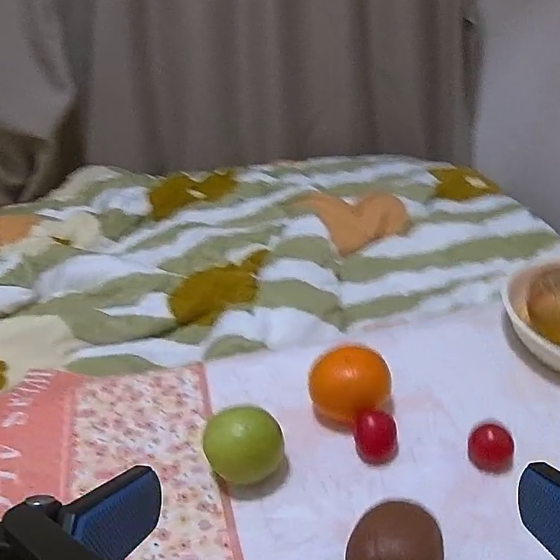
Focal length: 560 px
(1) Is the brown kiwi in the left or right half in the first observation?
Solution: right
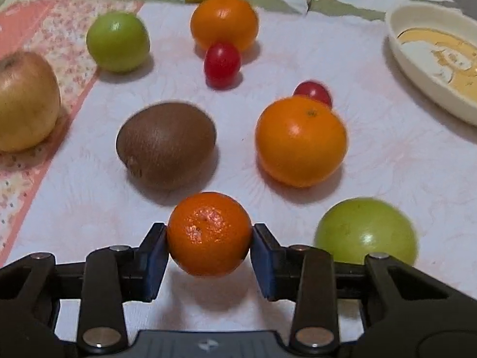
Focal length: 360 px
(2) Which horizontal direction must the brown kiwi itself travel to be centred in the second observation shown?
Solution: right
